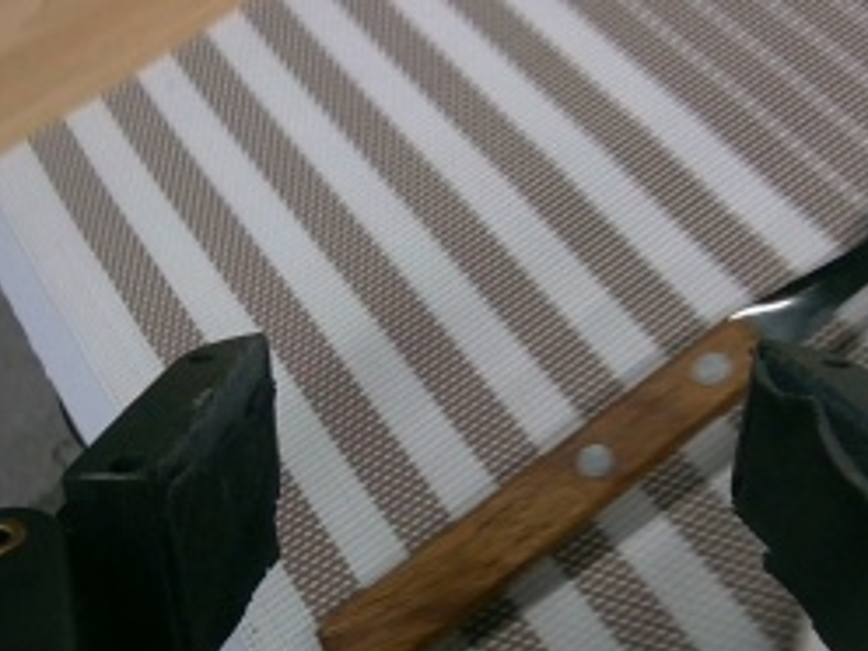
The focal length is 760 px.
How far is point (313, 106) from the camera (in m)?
0.201
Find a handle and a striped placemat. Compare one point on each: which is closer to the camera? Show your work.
Handle: pixel (460, 568), depth ≈ 14.6 cm
Striped placemat: pixel (470, 190), depth ≈ 18.5 cm
Compare the depths: 14.6 < 18.5
Closer to the camera: handle
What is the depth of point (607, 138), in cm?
18.6
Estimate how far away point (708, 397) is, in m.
0.155
